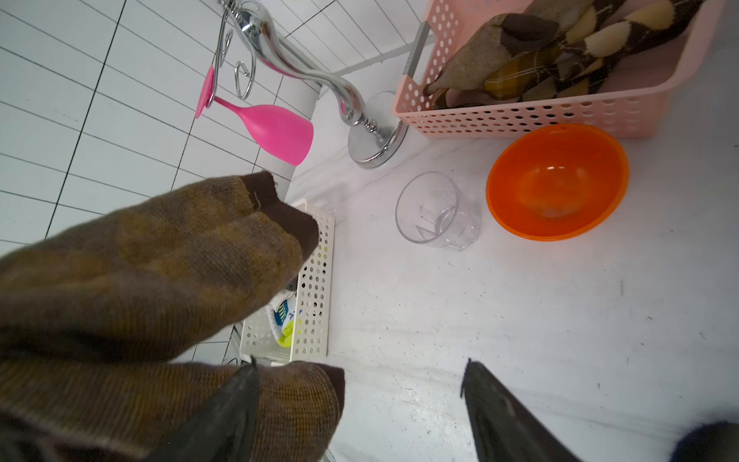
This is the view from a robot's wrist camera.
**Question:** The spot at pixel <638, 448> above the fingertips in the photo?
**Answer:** no

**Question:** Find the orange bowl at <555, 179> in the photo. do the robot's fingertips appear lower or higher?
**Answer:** lower

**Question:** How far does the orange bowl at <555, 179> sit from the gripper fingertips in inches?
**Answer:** 12 inches

